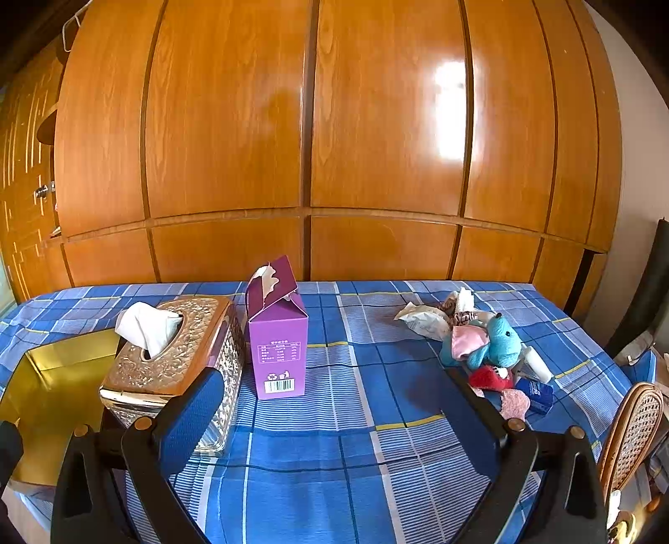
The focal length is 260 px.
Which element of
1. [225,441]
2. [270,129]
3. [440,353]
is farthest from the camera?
[270,129]

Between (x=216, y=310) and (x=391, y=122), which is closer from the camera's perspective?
(x=216, y=310)

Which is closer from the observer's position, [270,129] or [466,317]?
[466,317]

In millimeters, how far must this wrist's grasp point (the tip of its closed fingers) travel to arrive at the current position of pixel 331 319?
317

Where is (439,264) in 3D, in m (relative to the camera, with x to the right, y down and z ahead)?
(0.288, -0.073, 0.625)

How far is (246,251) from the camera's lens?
1.805 feet

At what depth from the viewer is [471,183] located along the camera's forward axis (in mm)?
527

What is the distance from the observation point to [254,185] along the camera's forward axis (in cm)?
48.5

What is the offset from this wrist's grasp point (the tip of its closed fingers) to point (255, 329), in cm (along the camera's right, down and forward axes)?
(-7.1, -0.1, 10.4)

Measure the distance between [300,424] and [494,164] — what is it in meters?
0.71

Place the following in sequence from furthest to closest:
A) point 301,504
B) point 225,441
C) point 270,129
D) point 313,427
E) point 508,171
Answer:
point 508,171 > point 270,129 > point 313,427 > point 225,441 > point 301,504

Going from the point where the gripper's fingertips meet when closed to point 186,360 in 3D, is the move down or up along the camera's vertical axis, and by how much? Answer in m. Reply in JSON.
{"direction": "down", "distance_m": 0.022}

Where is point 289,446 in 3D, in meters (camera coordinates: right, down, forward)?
(-0.041, 0.158, 0.228)

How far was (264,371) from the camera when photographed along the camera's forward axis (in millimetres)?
260

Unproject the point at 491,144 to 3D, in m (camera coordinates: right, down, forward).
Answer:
(0.414, -0.377, 0.478)

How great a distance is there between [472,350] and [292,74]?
0.59m

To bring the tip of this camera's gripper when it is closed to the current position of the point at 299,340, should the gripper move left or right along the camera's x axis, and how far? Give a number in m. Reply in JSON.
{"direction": "left", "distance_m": 0.031}

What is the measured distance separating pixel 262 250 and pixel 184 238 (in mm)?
189

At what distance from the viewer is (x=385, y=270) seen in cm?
61.5

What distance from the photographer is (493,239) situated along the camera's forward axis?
1.992ft

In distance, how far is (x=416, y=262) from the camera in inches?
24.20

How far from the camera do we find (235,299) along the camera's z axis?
487 mm

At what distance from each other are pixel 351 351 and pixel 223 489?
0.26m

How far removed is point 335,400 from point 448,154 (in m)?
0.56

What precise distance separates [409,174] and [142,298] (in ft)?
2.15

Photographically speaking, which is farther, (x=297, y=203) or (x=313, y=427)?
(x=297, y=203)

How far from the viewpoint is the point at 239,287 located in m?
0.53
